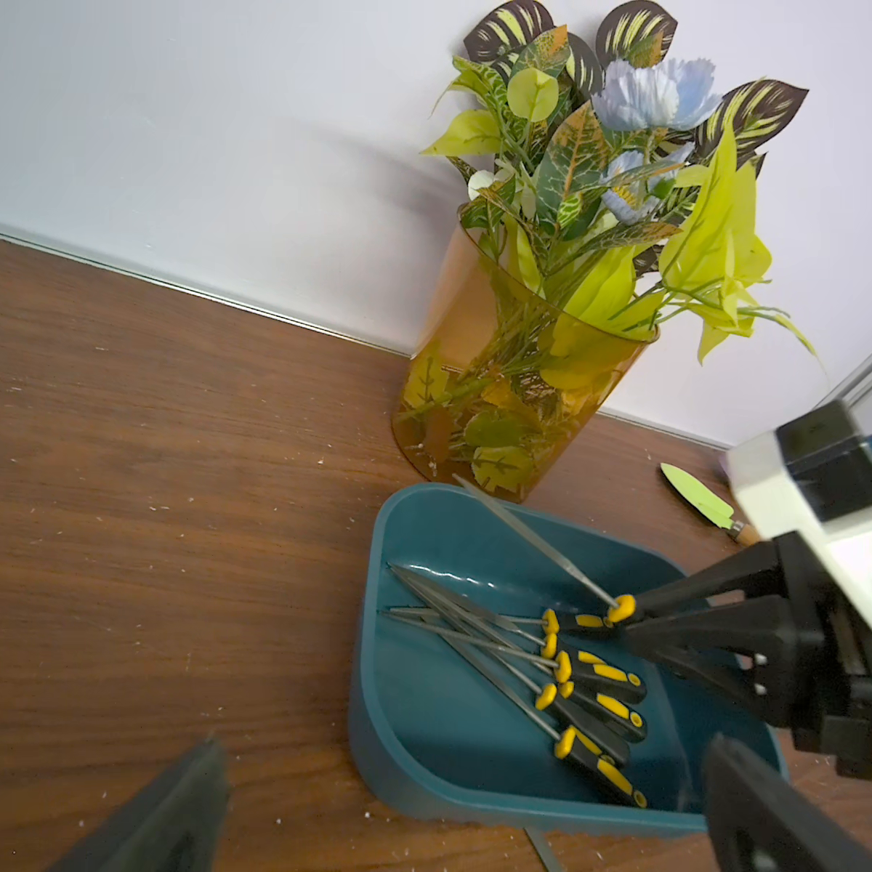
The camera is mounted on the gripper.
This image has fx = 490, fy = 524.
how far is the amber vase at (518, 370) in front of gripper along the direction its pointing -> 27.7 cm
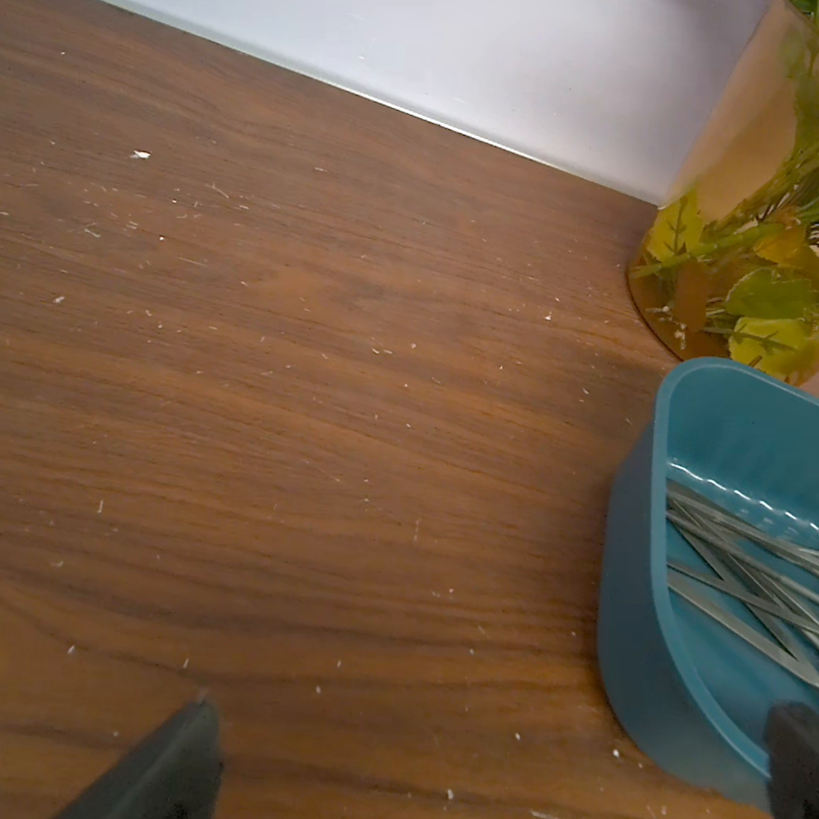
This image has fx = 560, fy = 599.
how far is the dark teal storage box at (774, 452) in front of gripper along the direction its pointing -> 17.6 cm
